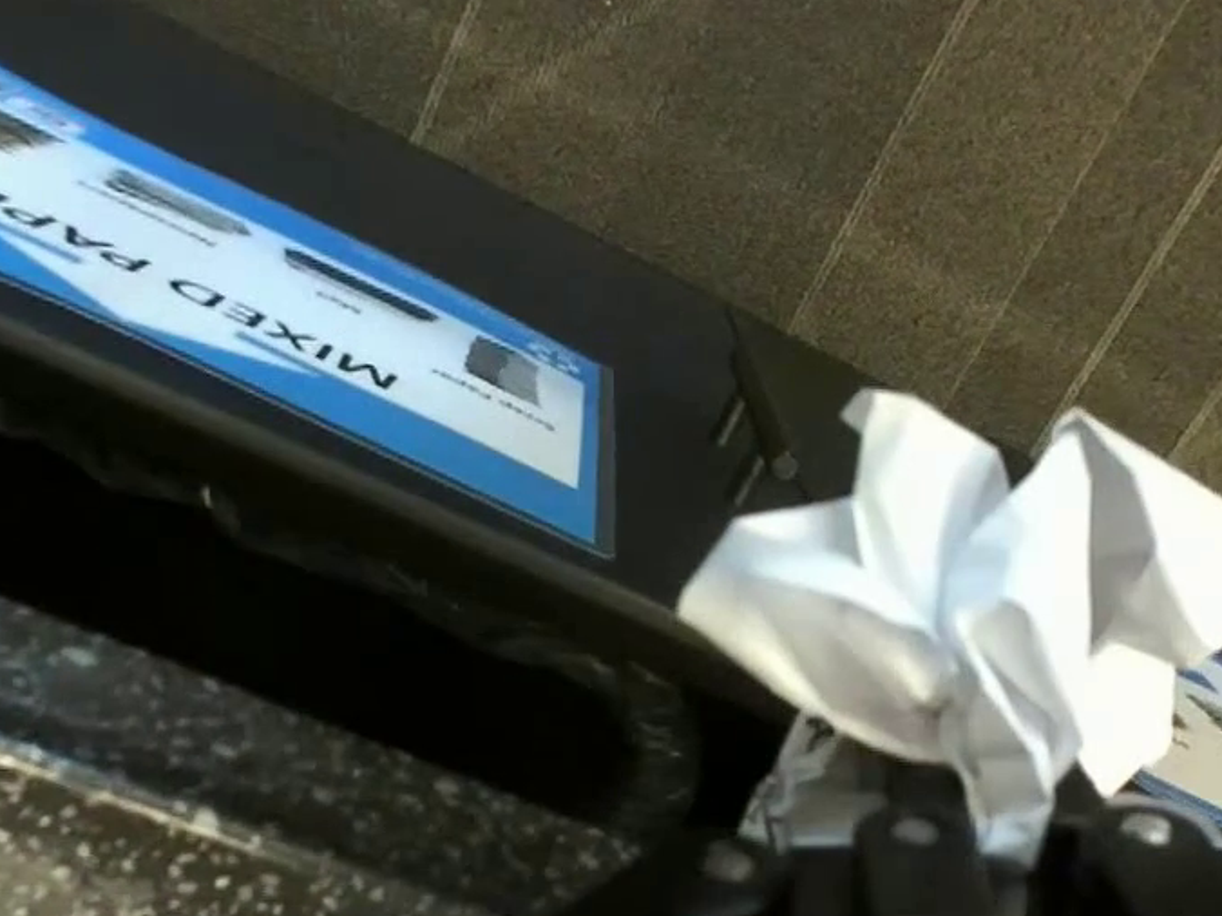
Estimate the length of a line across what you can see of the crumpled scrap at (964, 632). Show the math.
Actual size ≈ 4.5 cm
Edge pixels: (876, 751), (1116, 431)
Size in pixels = √((1116 − 876)² + (751 − 431)²) = 400 px
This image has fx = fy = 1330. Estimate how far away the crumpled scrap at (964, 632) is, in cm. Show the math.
Depth = focal length × actual size / size in pixels = 1330 × 4.5 / 400 = 15.0 cm
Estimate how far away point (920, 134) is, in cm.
98.7
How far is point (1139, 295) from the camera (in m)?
1.047
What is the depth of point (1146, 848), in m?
0.124
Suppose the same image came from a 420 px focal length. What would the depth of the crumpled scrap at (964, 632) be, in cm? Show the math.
Depth = focal length × actual size / size in pixels = 420 × 4.5 / 400 = 4.7 cm
